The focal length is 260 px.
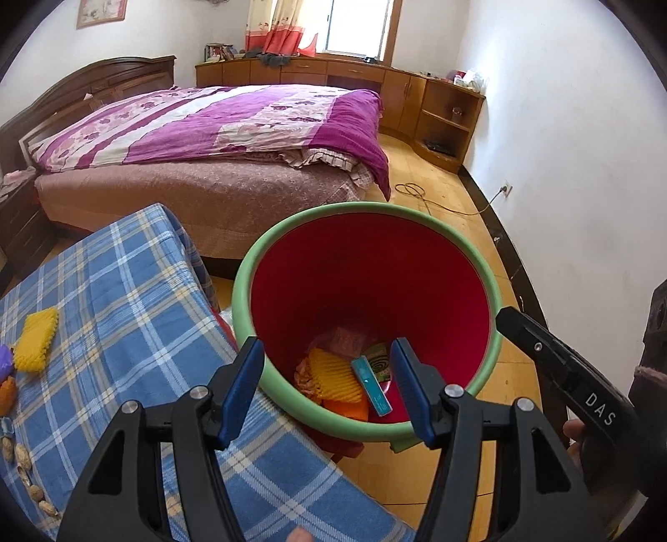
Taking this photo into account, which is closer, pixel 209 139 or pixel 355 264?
pixel 355 264

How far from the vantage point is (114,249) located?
0.240 meters

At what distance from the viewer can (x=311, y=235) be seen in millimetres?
279

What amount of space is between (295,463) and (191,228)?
2.407 ft

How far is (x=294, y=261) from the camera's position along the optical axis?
0.280 meters

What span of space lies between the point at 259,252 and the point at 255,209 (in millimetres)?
451

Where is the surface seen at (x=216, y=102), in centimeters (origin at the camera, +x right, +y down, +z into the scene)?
(-65.8, -100.1, 112.8)

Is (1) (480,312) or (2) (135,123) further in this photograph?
(2) (135,123)

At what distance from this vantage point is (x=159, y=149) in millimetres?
629

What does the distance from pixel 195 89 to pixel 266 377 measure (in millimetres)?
2667

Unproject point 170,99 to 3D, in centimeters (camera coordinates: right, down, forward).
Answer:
(-125.9, -138.8, 135.9)

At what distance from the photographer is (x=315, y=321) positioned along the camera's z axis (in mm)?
394

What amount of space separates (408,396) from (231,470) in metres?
0.131

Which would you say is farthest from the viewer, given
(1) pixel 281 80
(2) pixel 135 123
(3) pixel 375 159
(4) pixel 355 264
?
(1) pixel 281 80

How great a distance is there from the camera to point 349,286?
365mm

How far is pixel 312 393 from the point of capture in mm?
312

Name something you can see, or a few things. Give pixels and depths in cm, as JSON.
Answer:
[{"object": "checked table", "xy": [125, 300], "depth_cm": 19.6}, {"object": "red bin", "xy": [375, 275], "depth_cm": 34.9}, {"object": "teal box", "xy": [371, 386], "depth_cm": 30.9}]

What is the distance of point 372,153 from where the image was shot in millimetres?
581
